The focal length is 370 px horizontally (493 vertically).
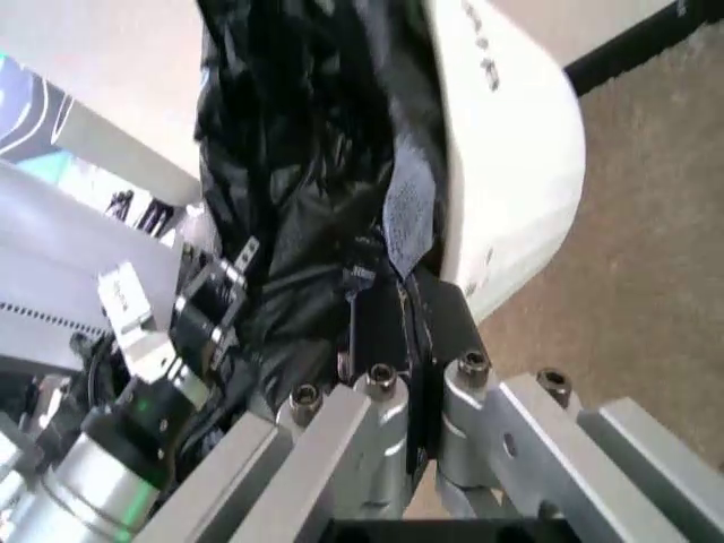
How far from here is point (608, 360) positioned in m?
0.449

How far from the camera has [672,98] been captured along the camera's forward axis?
18.88 inches

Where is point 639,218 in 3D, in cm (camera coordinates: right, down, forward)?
(36.9, -5.2, 46.9)

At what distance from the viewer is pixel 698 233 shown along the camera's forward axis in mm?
424

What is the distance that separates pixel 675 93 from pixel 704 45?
5.2cm

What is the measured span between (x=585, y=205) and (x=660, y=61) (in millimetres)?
175

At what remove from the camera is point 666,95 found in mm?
485

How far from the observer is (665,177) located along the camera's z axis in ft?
1.513

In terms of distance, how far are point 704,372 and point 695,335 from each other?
1.24 inches

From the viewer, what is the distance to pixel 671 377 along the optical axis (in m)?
0.404

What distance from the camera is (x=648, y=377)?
417mm

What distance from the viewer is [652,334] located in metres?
0.427

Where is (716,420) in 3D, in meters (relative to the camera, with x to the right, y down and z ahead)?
(0.373, 0.115, 0.372)

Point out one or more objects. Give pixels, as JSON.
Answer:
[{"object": "trash bin", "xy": [509, 146]}]

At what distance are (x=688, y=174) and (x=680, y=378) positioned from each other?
0.193 metres
